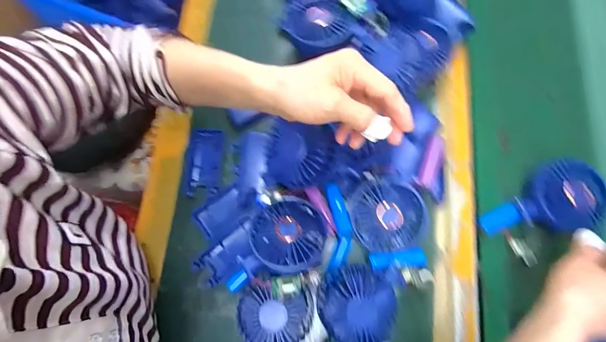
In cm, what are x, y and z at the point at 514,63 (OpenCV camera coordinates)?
(36.6, -18.6, 55.3)

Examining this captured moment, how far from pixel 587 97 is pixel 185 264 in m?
0.655

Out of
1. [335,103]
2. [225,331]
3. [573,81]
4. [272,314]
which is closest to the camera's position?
[335,103]

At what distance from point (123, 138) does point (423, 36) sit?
0.562 meters

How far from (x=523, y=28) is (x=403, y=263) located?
0.471 m

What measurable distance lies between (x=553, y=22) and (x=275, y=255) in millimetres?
581

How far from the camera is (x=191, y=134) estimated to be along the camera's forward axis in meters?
0.449

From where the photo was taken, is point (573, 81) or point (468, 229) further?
point (573, 81)

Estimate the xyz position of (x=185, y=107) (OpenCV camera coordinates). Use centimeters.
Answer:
(-13.4, -7.2, 36.3)

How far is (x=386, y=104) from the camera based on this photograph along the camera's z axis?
0.869ft

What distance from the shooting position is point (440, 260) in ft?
1.284

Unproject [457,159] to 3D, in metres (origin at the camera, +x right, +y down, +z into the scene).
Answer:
(0.203, -0.015, 0.417)

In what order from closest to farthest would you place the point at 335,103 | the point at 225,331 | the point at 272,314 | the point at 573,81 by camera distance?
the point at 335,103
the point at 272,314
the point at 225,331
the point at 573,81

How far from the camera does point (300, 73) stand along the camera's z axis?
257mm

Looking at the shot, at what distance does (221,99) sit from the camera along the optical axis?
1.044ft

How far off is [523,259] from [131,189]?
2.276 ft

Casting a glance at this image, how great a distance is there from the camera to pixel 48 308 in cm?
22.2

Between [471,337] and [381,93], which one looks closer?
[381,93]

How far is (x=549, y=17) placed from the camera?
1.724ft

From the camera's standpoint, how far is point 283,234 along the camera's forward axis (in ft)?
1.141

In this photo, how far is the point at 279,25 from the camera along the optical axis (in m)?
0.490

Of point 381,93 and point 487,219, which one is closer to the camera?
point 381,93

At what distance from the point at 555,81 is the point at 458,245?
1.141ft
